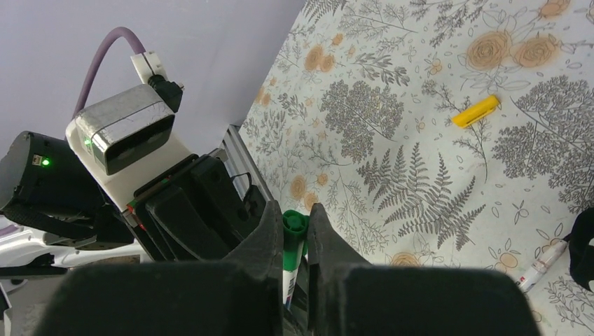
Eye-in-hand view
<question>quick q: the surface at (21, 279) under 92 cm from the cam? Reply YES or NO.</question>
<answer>YES.</answer>
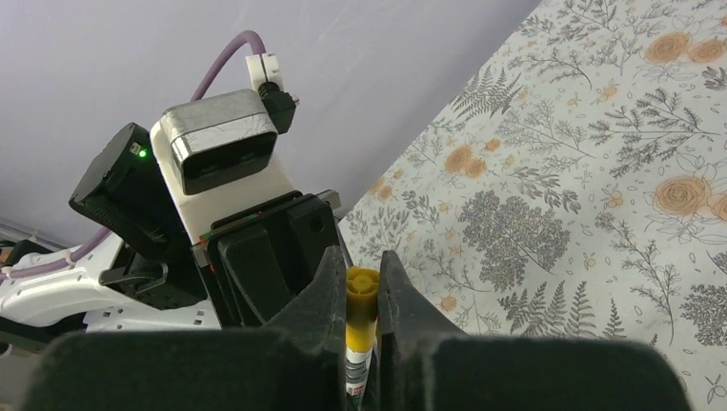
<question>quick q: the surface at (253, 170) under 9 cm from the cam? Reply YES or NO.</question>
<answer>NO.</answer>
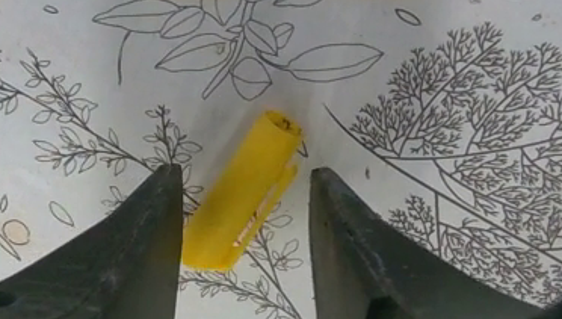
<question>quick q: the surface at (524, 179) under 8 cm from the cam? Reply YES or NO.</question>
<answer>NO.</answer>
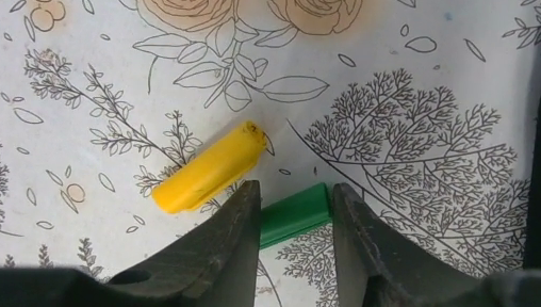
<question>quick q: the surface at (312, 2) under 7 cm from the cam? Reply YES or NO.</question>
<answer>NO.</answer>
